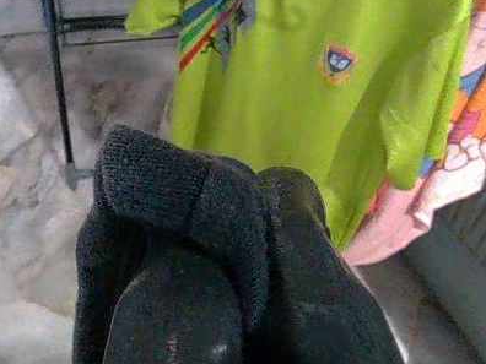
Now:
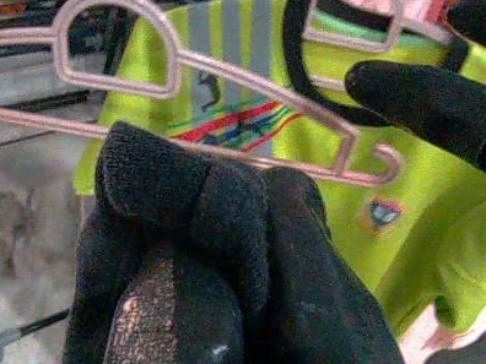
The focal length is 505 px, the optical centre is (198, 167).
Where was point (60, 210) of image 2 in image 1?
[148, 102]
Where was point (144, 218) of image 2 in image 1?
on the gripper
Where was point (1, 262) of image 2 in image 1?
[94, 128]
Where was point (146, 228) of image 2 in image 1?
on the gripper
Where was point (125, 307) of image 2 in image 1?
on the gripper
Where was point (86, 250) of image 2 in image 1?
on the gripper
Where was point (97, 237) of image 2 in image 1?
on the gripper
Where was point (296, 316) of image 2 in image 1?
on the gripper
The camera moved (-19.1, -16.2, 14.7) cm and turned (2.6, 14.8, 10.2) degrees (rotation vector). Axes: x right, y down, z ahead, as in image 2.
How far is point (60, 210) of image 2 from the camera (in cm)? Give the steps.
Same point in image 1: (148, 102)
Lens distortion: small
Corrected for the turn = (148, 102) rotated by (-2.6, -14.8, -10.2) degrees = (1, 144)
Parallax in y = 144 - 210 = -66 px
Pixels from centre = 144 - 167 = -23 px
Depth = (focal length * move down - pixels from centre * move ahead) / parallax = (505 * (-16.2) - (-23) * 14.7) / (-66) = (-8181 - (-338.1)) / (-66) = -7842.9 / (-66) = 118.8 cm
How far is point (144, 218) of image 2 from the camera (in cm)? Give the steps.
Same point in image 1: it moves with the camera, so can't triangulate
Estimated depth: about 7.3 cm
